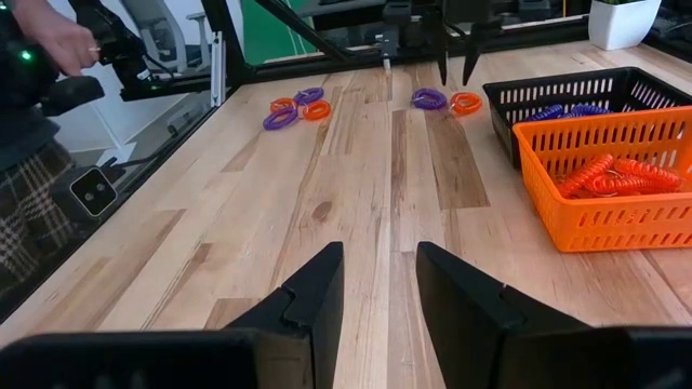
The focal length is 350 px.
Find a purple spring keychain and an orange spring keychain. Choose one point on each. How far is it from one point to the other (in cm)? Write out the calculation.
Purple spring keychain: pixel (428, 101), depth ≈ 49.5 cm
Orange spring keychain: pixel (465, 103), depth ≈ 48.3 cm
Difference across the image ≈ 4.8 cm
Depth difference = 49.5 − 48.3 = 1.2 cm
Straight-line distance = √(difference across the image² + depth difference²) = √(4.8² + 1.2²) = 4.9 cm
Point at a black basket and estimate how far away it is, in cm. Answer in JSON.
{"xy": [623, 90], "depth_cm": 36.4}
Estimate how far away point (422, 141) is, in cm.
41.6
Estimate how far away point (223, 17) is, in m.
0.647
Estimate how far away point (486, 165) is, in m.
0.356
